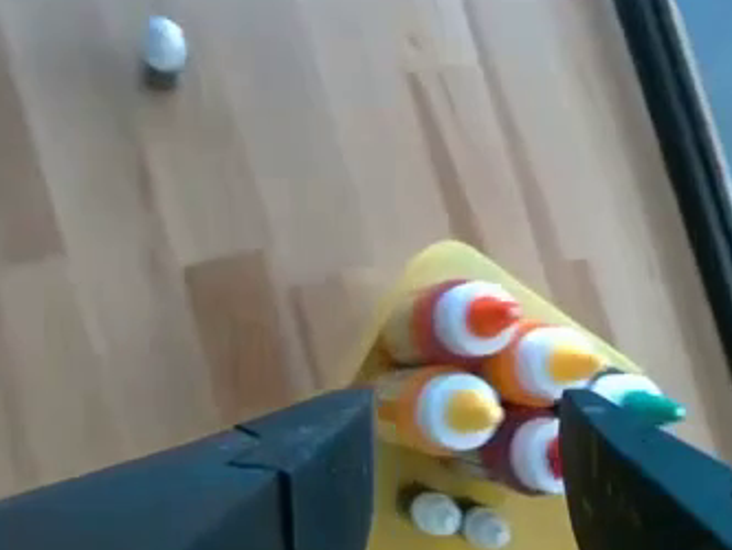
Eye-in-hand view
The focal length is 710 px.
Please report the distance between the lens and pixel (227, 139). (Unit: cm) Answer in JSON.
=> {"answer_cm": 34.6}
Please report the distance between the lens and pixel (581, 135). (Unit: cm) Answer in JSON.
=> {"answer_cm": 39.7}
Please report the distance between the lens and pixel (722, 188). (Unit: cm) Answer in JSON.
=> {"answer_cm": 40.0}
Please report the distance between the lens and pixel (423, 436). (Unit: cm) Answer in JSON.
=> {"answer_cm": 26.0}
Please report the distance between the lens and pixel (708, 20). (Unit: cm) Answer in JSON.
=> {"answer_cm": 150.1}
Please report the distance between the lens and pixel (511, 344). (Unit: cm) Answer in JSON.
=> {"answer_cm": 26.9}
